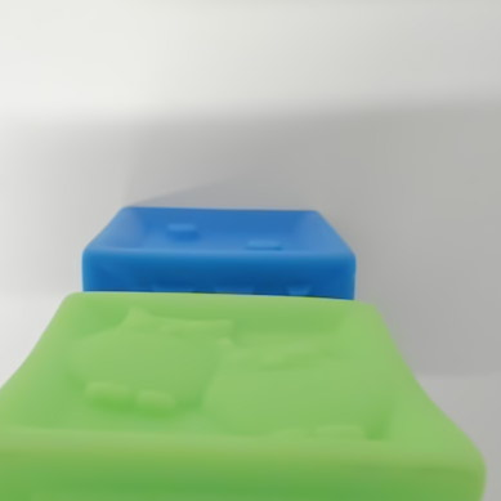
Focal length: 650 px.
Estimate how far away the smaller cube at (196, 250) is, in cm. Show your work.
Real size ≈ 5.2 cm
Edge pixels: (87, 247), (355, 255)
Size in pixels = √((355 - 87)² + (255 - 247)²) = 268 px
Depth = focal length · real size / size in pixels = 650 · 5.2 / 268 = 12.6 cm
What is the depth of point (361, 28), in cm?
16.2
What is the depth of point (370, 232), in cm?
17.7
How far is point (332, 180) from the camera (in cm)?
17.3
